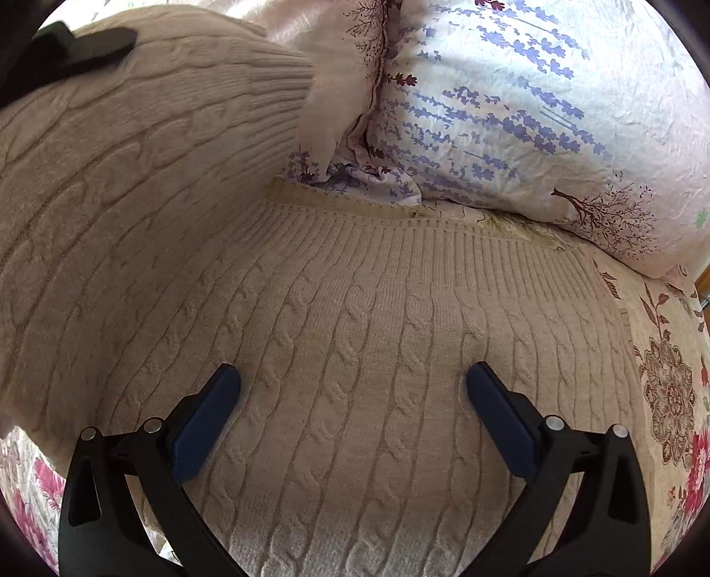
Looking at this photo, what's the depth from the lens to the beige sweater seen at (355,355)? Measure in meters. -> 0.111 m.
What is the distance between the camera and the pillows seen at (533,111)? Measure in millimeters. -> 116 mm.
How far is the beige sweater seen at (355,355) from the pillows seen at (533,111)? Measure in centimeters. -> 17.6 cm.
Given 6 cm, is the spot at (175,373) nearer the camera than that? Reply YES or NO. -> NO.
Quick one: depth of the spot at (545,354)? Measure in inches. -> 4.3 in.
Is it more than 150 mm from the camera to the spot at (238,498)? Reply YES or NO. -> NO.
